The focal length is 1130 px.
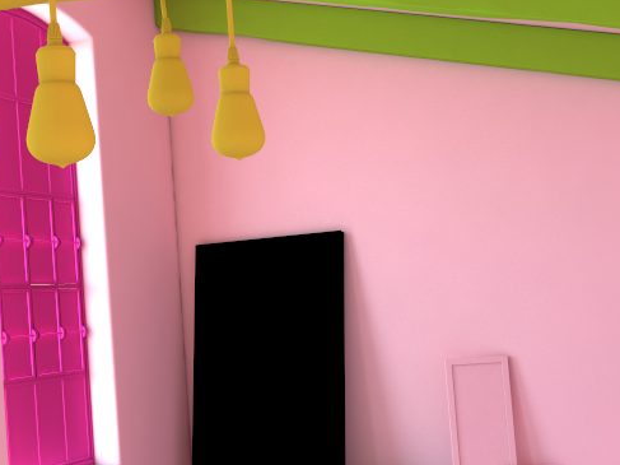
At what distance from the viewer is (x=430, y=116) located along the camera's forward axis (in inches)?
309

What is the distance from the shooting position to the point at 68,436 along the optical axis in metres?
7.27

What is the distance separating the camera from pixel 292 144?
26.9 ft

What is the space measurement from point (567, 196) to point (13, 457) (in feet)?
12.8

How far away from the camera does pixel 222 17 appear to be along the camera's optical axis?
828cm

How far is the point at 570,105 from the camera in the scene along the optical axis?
7509 millimetres

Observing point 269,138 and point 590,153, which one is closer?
point 590,153

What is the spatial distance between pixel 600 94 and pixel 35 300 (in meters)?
3.84

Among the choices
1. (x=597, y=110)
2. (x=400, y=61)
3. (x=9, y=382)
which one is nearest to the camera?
(x=9, y=382)

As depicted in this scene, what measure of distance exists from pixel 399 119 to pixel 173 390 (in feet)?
8.34

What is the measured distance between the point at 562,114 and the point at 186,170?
275cm

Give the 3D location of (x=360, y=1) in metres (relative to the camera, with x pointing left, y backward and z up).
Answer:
(-0.26, -6.10, 1.22)

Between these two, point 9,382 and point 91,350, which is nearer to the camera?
point 9,382

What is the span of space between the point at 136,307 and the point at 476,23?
2985mm

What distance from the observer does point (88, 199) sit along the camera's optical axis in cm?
758

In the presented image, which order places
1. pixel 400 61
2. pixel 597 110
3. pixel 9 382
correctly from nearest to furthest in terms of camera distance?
pixel 9 382 < pixel 597 110 < pixel 400 61

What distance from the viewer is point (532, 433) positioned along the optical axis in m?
7.51

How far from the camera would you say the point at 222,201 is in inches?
330

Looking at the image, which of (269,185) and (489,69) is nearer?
(489,69)

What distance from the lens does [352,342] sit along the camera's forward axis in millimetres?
7980

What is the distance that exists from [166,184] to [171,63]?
6.02m

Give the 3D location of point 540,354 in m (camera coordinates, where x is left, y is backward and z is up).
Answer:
(-1.51, -7.51, -0.81)

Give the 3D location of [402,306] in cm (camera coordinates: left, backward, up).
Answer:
(-64, -786, -51)
